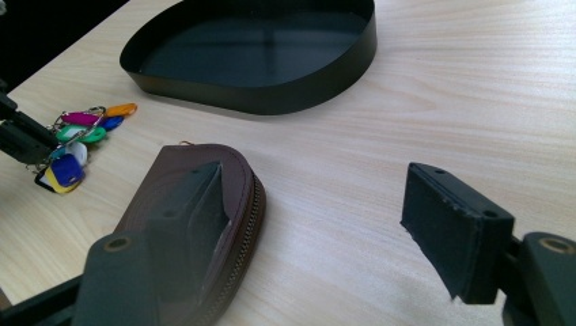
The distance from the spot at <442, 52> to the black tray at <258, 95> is 143 mm.
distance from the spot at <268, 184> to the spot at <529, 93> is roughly 170 mm
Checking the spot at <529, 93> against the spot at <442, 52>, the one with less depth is the spot at <529, 93>.
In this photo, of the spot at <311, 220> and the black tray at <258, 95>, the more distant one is the black tray at <258, 95>.
